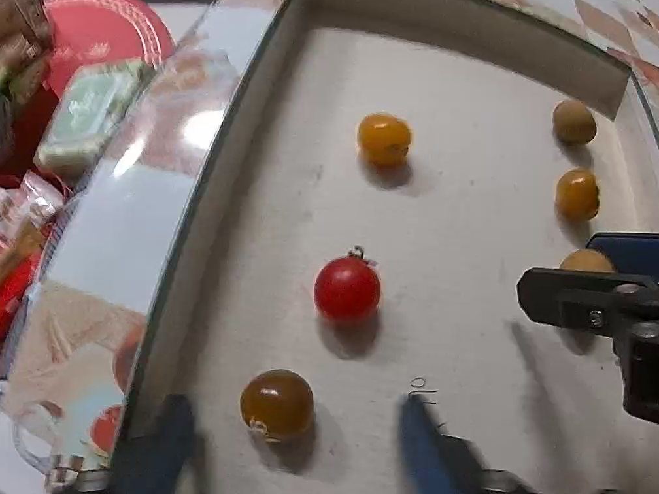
For a two-finger grasp, how wide is the red tomato at pixel [344, 285] (cm)?
Answer: I'd estimate 2 cm.
Let's figure out how wide the dark brownish-green tomato at pixel [276, 400] is. Answer in cm.
Answer: Something like 2 cm.
For my depth test, please say which of the dark brownish-green tomato at pixel [276, 400] and the yellow cherry tomato at pixel [384, 138] is the farther object.
Answer: The yellow cherry tomato is the more distant one.
